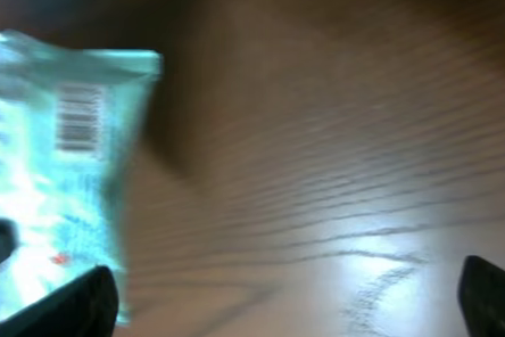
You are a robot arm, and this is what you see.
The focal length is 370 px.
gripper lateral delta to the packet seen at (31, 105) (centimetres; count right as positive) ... -8.2
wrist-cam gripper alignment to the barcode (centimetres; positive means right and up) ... [-6.8, 3.8]
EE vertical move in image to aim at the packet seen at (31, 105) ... up
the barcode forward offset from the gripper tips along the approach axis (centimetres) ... 5.0
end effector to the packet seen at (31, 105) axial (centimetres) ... 4.4
